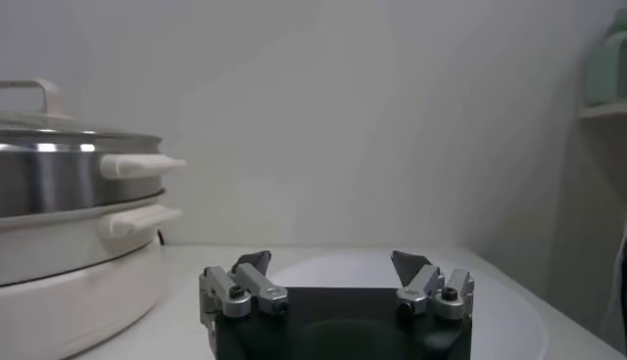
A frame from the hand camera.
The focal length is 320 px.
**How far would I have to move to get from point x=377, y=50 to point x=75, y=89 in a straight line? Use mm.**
637mm

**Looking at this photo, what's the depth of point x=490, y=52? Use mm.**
630mm

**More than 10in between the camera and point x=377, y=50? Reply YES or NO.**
YES

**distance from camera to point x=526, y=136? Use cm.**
65.2cm

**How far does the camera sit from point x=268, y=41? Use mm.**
640mm

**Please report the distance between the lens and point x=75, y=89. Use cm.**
67.6cm

